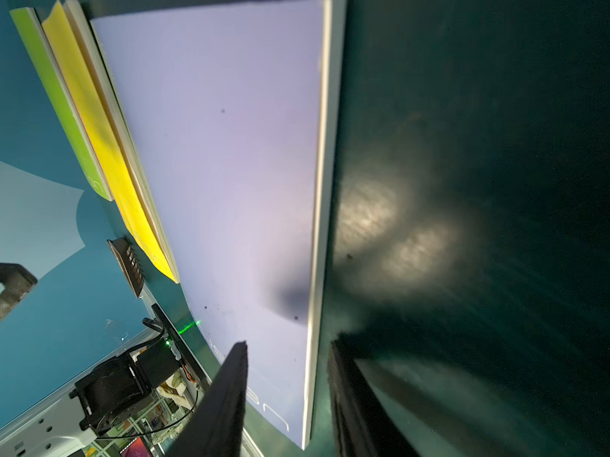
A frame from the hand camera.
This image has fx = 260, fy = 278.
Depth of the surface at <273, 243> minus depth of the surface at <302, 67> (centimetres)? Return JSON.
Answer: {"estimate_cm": 3.7}
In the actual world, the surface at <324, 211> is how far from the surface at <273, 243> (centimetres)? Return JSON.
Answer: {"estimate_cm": 2.8}
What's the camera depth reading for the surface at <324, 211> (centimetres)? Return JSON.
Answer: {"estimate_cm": 7.3}
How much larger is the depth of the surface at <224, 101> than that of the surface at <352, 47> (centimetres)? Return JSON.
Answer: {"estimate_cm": 2.6}
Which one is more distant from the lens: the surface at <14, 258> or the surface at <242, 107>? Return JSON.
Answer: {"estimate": "surface at <14, 258>"}
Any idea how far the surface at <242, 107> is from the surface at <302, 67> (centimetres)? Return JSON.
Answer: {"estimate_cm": 2.4}
